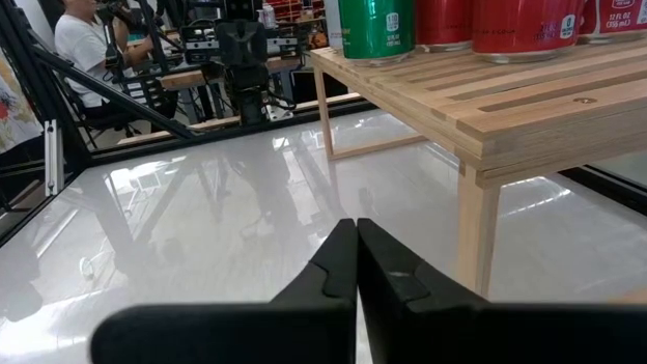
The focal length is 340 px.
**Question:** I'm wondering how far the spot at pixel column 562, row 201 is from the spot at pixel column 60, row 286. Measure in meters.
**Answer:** 0.563 m

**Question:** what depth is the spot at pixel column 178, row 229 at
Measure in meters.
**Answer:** 0.436 m

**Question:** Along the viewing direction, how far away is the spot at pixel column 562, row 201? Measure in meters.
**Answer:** 0.369 m

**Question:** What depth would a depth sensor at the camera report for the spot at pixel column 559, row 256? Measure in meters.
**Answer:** 0.300 m

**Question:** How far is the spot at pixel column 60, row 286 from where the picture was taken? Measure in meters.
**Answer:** 0.367 m

